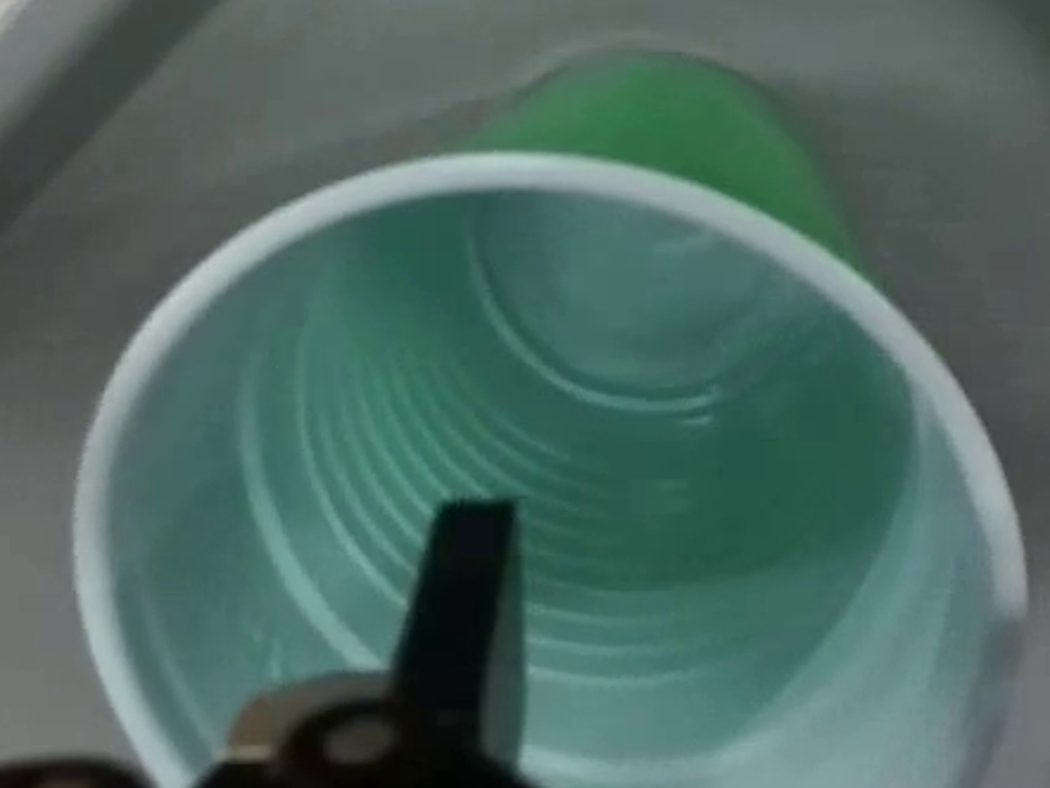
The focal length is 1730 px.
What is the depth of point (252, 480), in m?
0.20
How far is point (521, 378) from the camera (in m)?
0.28
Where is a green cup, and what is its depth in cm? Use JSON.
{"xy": [557, 321], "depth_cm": 28.3}
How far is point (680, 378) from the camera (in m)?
0.28
